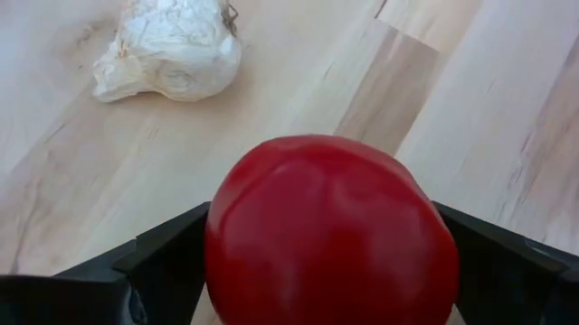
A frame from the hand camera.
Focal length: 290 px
alignment move for the white garlic bulb? Answer in a sentence. I'd say 2.0 inches to the left and 2.2 inches up.
What forward distance along the gripper's axis separates the fingertips from the white garlic bulb? Answer in a sentence. It's 0.4 inches.
Distance between end-effector fingertips and the large red ball? Answer in a sentence. Distance is 1.6 inches.
